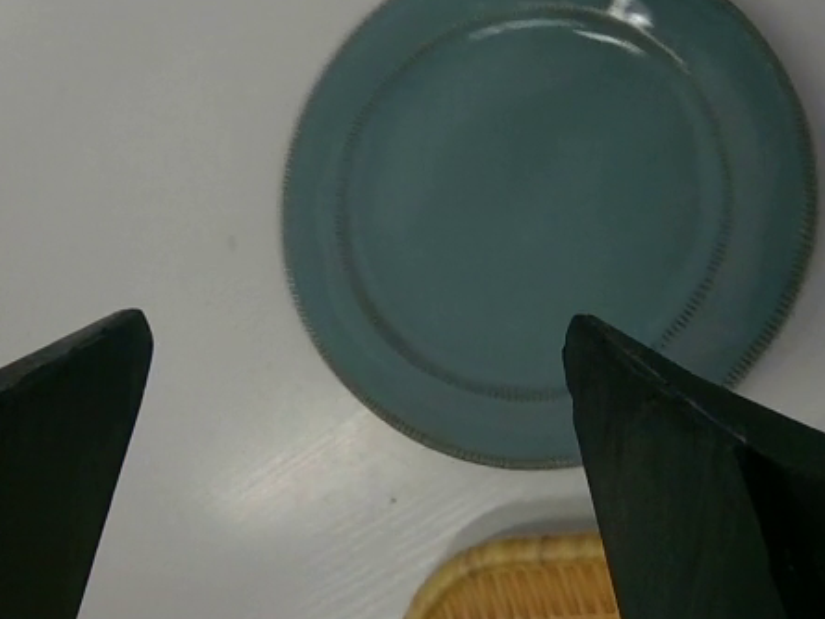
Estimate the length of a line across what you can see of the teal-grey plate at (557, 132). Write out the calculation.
Physical size ≈ 22.0 cm
Edge pixels: (305, 319), (783, 74)
Size in pixels = √((783 − 305)² + (319 − 74)²) = 537 px
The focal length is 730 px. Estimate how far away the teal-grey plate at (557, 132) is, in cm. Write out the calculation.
Depth = focal length × physical size / size in pixels = 730 × 22.0 / 537 = 29.9 cm
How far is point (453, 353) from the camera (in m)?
0.32
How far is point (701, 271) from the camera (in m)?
0.28
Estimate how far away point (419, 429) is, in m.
0.31
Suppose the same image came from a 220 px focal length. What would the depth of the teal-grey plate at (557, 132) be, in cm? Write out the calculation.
Depth = focal length × physical size / size in pixels = 220 × 22.0 / 537 = 9.0 cm
